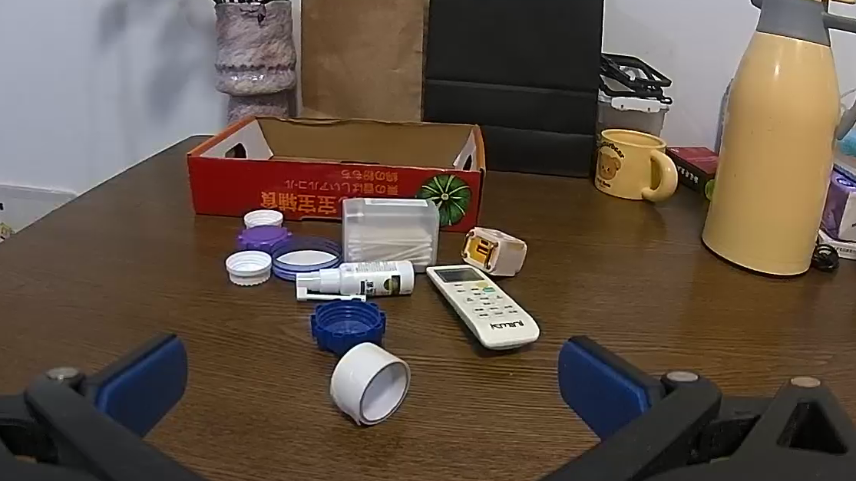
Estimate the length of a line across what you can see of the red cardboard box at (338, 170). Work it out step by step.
Physical size: about 32.8 cm
Opposite edges: (187, 162), (483, 179)
Size in the image = sqrt((483 - 187)^2 + (179 - 162)^2) = 296 px
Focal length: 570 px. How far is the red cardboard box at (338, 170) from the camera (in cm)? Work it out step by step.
Depth = focal length * physical size / size in the image = 570 * 32.8 / 296 = 63.2 cm
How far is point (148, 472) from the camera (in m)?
0.061
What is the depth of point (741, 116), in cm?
50.9
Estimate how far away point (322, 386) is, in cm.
36.9
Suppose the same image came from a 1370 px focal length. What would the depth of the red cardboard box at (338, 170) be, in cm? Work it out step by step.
Depth = focal length * physical size / size in the image = 1370 * 32.8 / 296 = 151.8 cm
